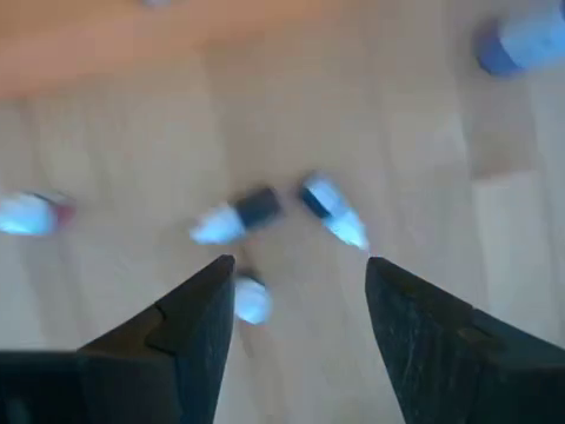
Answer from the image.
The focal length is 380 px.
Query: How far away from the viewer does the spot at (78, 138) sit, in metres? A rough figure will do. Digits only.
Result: 0.20
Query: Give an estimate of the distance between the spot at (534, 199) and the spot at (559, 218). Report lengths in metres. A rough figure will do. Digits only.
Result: 0.02
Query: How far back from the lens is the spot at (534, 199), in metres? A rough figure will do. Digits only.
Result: 0.24
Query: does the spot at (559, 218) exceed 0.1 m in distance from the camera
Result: Yes
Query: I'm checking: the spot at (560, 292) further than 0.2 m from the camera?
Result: Yes
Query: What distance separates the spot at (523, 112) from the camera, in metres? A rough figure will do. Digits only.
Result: 0.23
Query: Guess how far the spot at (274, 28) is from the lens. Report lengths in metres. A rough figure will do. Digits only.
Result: 0.21
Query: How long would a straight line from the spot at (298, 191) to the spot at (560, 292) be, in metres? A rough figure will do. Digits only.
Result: 0.18
